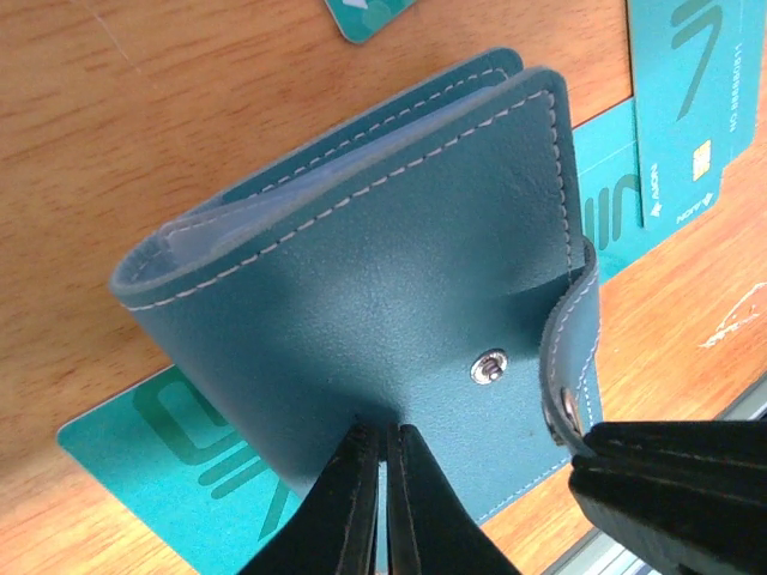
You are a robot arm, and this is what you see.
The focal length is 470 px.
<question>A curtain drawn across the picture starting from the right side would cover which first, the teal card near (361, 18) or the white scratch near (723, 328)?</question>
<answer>the white scratch</answer>
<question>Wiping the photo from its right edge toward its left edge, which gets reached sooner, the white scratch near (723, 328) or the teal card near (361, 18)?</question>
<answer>the white scratch</answer>
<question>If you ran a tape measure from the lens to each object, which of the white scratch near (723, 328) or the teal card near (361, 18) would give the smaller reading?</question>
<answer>the teal card</answer>
